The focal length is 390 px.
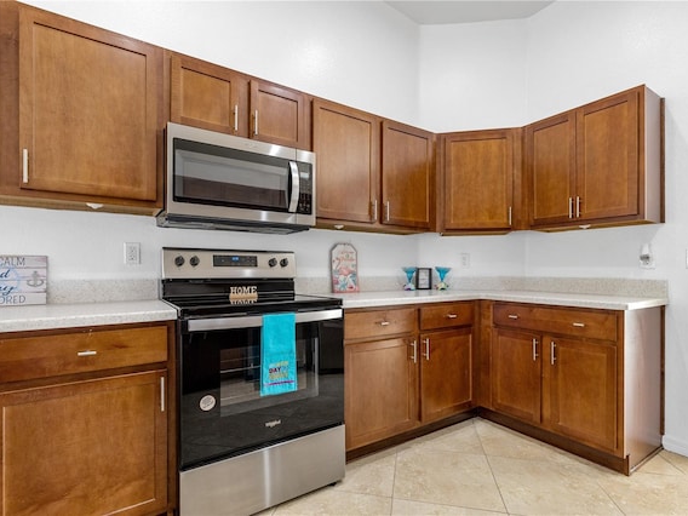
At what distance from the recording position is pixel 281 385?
6.28ft

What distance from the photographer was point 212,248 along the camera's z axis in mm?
2378

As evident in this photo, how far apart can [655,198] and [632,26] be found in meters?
1.23

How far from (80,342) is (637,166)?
3.02 meters

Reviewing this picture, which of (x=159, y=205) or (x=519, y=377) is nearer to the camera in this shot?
(x=159, y=205)

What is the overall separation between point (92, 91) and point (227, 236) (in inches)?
39.5

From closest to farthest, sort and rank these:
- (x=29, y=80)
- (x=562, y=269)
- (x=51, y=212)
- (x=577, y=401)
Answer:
1. (x=29, y=80)
2. (x=51, y=212)
3. (x=577, y=401)
4. (x=562, y=269)

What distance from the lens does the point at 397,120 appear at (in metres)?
3.33

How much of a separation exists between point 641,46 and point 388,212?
200 cm

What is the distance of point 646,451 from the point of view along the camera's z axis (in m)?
2.30

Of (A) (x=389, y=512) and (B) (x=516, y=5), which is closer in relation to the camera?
(A) (x=389, y=512)

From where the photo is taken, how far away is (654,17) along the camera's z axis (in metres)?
2.54

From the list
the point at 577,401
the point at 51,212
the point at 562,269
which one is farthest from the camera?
the point at 562,269

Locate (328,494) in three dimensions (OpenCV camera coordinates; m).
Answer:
(-0.08, 1.20, 1.99)

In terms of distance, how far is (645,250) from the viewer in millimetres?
2561

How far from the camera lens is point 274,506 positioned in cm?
190

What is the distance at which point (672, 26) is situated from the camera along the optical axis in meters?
2.45

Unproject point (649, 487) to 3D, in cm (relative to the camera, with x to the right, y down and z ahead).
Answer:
(158, 119, 202)

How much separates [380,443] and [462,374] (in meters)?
0.79

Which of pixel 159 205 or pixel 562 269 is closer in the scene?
pixel 159 205

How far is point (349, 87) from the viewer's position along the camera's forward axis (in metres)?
3.07

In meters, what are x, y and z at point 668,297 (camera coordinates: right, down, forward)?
(2.05, 0.25, 2.46)

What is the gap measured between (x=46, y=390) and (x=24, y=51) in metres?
1.40
